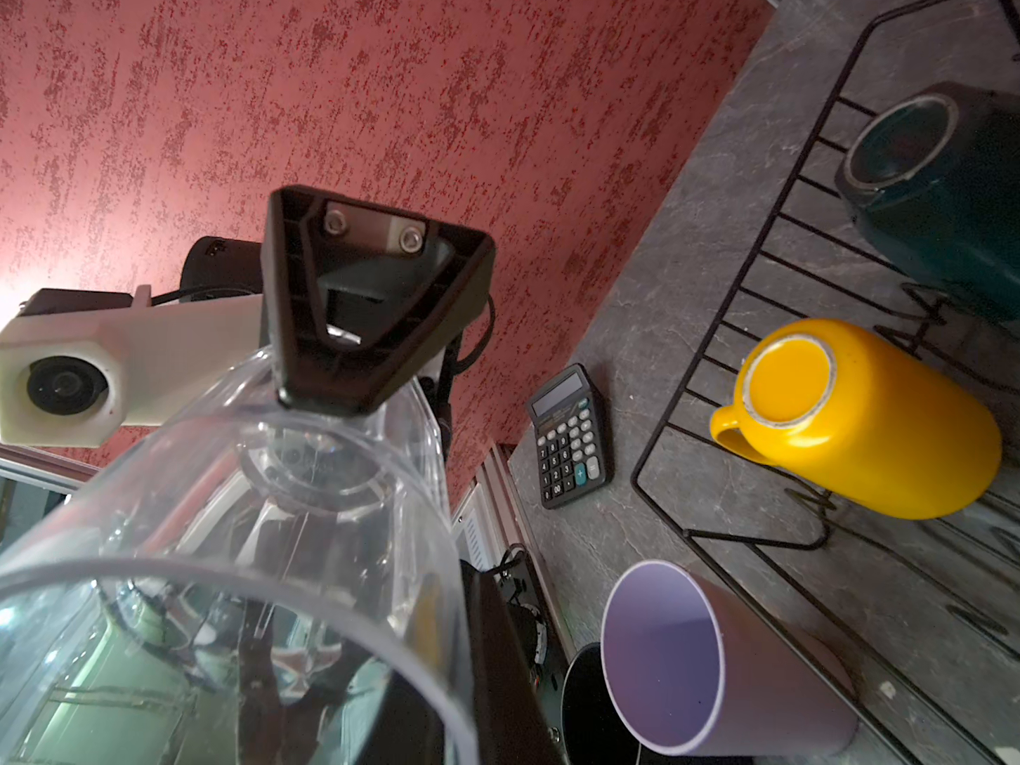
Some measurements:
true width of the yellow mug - 3.0 in
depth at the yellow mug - 8.9 in
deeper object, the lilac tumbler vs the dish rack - the dish rack
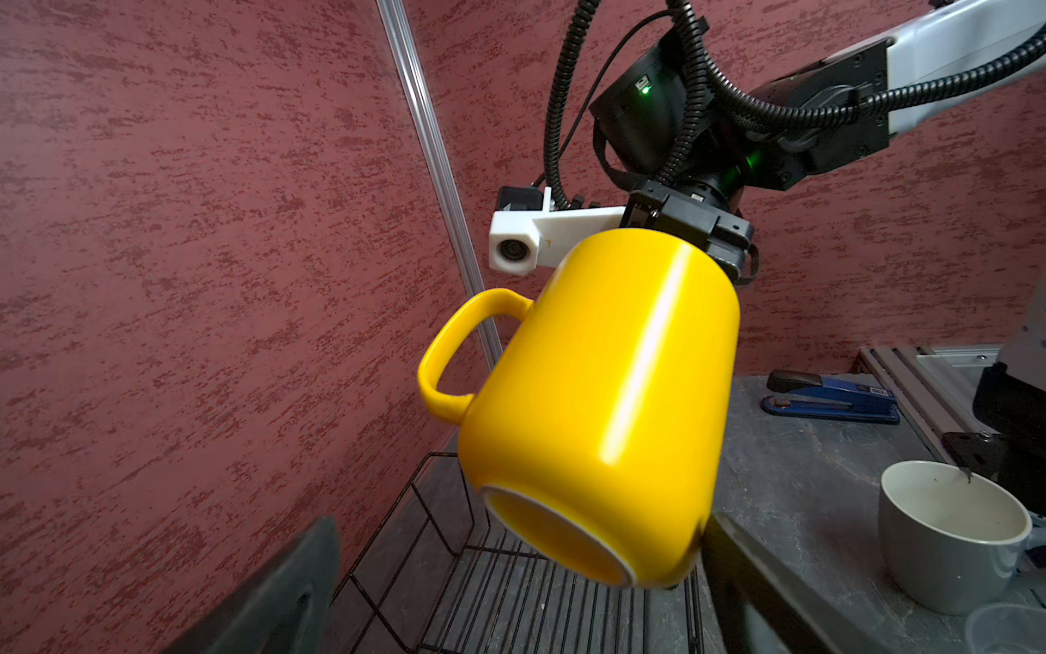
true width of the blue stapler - 2.2 in
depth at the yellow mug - 3.7 in
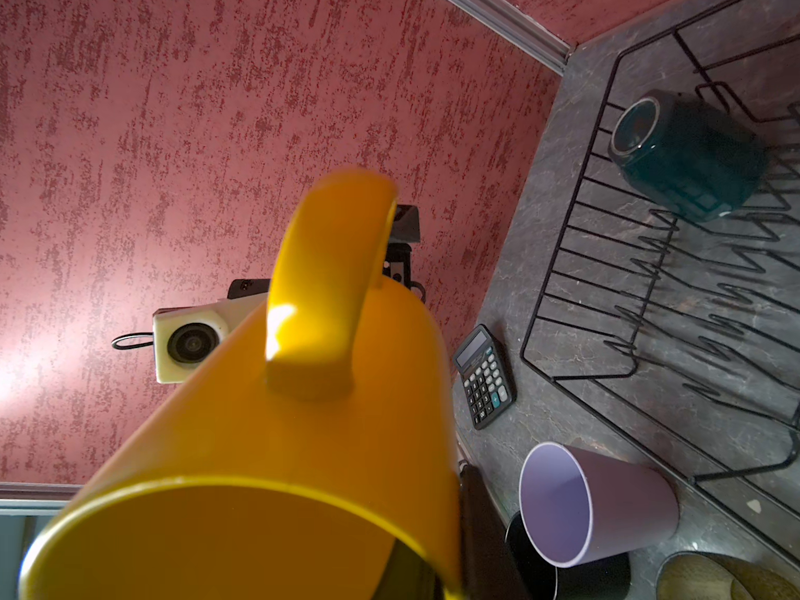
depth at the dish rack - 12.3 in
